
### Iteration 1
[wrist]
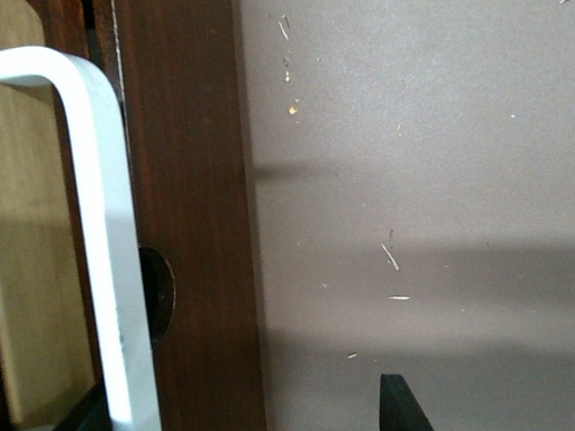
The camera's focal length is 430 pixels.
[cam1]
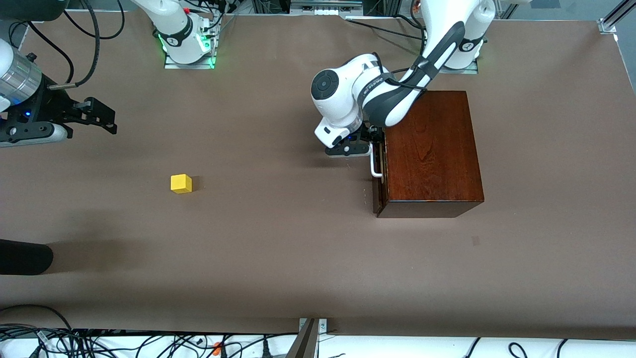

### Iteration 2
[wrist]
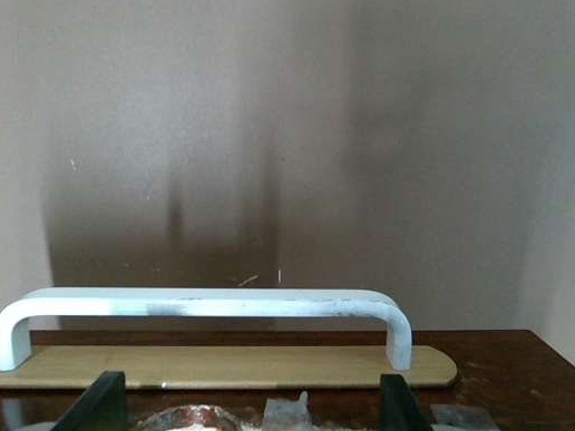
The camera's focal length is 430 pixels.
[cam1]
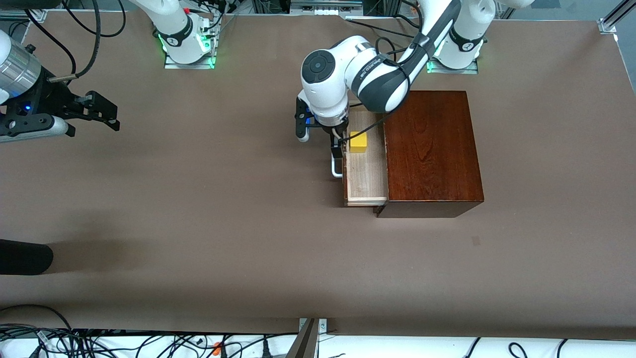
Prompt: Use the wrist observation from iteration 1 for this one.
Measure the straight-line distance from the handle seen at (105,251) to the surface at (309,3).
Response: The 3D distance between the handle seen at (105,251) and the surface at (309,3) comes to 18.9 centimetres.

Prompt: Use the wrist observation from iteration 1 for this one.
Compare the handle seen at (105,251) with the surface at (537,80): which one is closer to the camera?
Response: The handle seen at (105,251) and the surface at (537,80) differ in depth, and the closer of them is the handle seen at (105,251).

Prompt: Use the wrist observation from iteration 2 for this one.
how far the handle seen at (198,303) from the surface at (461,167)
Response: Measured in 3D, the distance from the handle seen at (198,303) to the surface at (461,167) is 21.7 centimetres.

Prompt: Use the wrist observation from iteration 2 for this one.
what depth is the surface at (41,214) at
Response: The surface at (41,214) appears at a camera distance of 30.8 centimetres.

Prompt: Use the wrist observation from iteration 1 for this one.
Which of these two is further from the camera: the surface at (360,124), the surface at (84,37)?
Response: Of the surface at (360,124) and the surface at (84,37), the more remote from the camera is the surface at (360,124).

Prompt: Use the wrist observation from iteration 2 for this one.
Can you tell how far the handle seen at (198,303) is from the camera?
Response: Relative to the camera, the handle seen at (198,303) sits at a depth of 18.9 centimetres.

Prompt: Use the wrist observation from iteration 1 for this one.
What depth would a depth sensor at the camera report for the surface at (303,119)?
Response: The distance between the lens and the surface at (303,119) is 24.8 centimetres.

